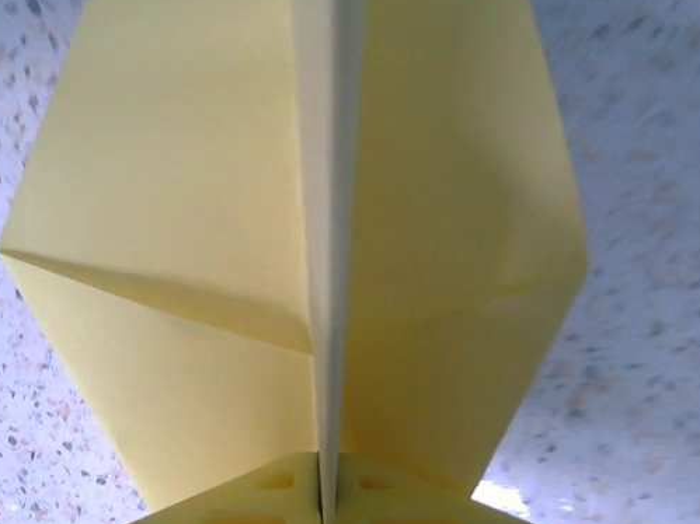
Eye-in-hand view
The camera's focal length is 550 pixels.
The distance from the camera to the spot at x=98, y=397 comes out to 83 millimetres.
Going straight from the spot at x=49, y=430 to the paper plane at x=303, y=203 covers 102 millimetres.
From the lens, the spot at x=387, y=258 is about 86 millimetres away.
